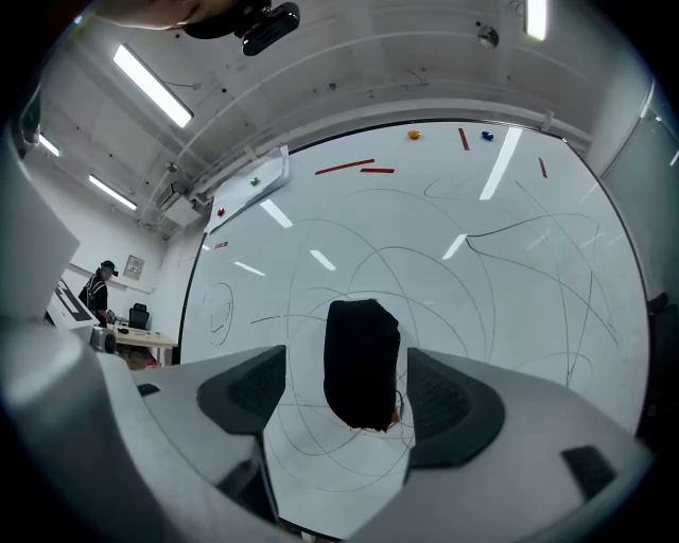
Tell which is farther away: the black eraser located at (362, 362) or the point at (435, 134).
Answer: point at (435, 134)
Is the distance from the camera to the point at (234, 310) greater than the distance to the point at (293, 186)? (Y/N)
Answer: N
how far away is the point at (315, 407) from the camera in this shot
Use cm. Just the number.
Answer: 16.6
what depth is the point at (308, 248) at
Use cm. Just the number.
Answer: 25.4
